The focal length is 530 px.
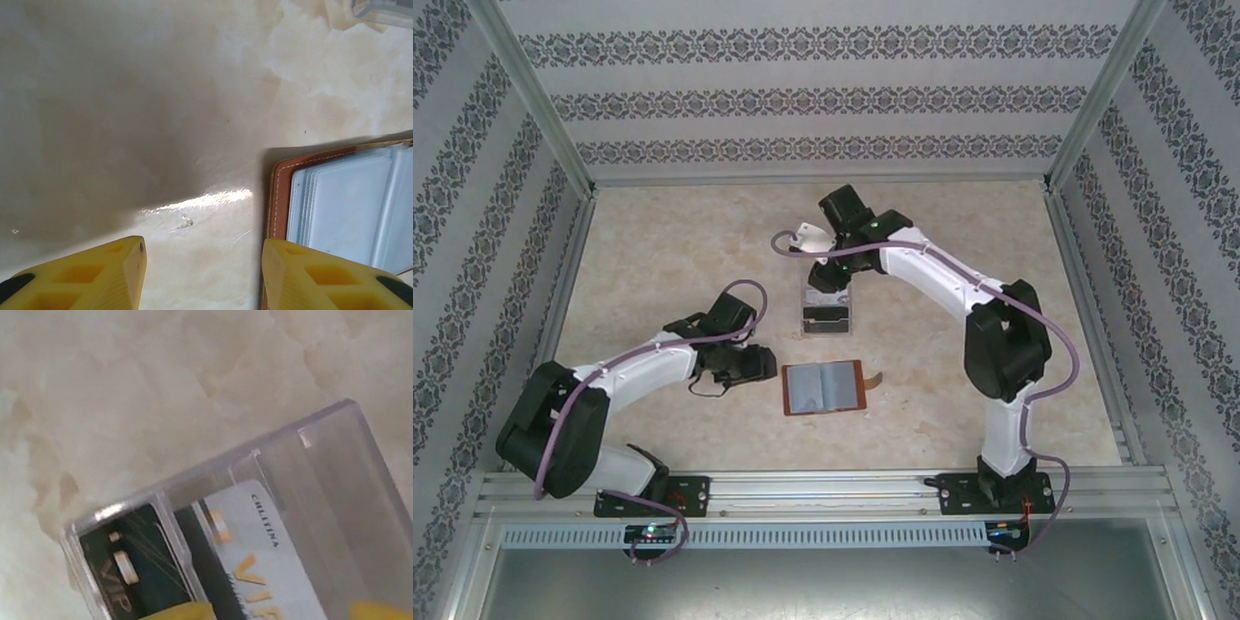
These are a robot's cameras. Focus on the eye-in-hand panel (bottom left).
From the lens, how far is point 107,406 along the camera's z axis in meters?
0.222

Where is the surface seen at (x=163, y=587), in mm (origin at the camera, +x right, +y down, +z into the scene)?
(-14, 41, 182)

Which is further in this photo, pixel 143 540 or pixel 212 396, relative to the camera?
pixel 212 396

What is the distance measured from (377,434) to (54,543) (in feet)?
0.460

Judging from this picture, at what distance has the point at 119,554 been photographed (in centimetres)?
19.4

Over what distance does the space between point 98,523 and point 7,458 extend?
2.10 inches

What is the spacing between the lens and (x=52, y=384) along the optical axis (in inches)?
8.78

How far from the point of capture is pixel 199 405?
0.220 meters

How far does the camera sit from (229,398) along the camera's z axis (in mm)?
219

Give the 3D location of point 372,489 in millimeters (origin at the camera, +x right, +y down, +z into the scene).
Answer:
(70, 10, 215)

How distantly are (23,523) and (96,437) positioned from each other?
0.147 ft

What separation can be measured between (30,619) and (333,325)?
0.173 meters

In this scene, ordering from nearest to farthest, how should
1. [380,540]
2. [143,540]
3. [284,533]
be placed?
[284,533]
[143,540]
[380,540]

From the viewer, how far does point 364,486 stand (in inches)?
8.49

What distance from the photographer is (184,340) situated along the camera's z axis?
0.723ft

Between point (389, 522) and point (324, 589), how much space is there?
0.065 metres

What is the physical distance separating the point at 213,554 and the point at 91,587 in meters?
0.066

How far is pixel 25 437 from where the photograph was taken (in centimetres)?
22.3

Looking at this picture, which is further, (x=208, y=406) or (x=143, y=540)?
(x=208, y=406)

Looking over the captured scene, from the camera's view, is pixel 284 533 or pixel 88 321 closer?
pixel 284 533

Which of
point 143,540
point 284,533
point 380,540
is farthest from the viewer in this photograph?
point 380,540

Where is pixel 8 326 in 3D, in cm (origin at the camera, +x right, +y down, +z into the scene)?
(-8.1, -5.7, 22.4)

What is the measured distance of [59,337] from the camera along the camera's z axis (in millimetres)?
223
